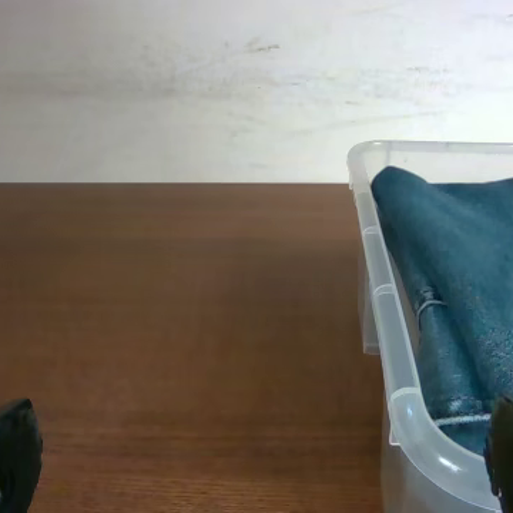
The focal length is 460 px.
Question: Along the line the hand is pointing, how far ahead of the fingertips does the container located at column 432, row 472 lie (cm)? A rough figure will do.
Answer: I'd say 2 centimetres.

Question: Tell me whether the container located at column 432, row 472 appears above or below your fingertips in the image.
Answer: The container located at column 432, row 472 appears below the fingertips in the image.

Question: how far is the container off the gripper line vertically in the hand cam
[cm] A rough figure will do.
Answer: Should be 4 centimetres down.

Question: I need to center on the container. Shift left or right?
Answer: Right!

